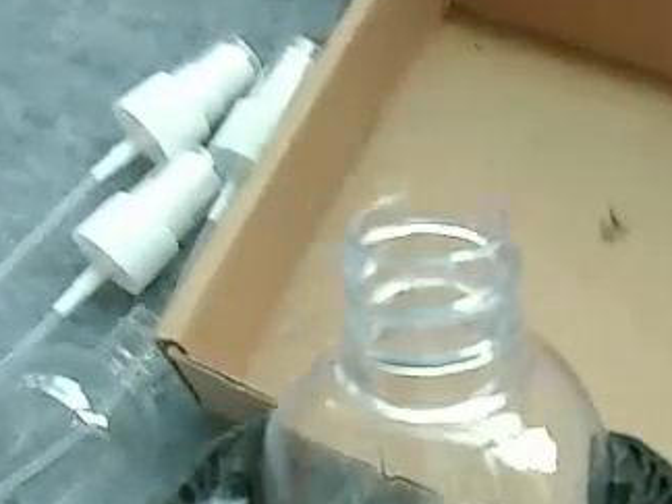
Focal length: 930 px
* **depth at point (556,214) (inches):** 10
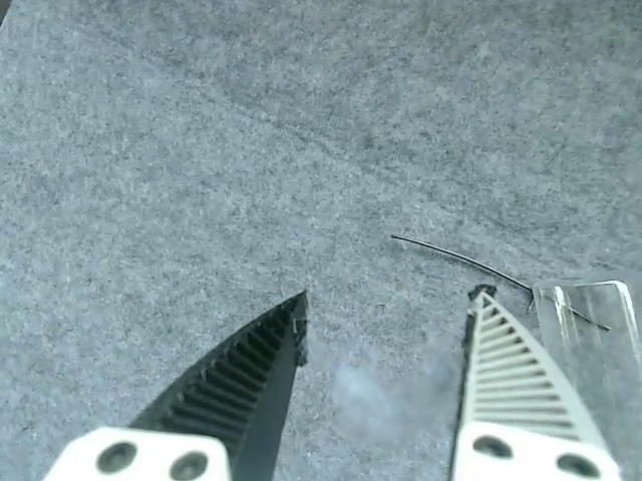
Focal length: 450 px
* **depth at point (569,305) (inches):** 8
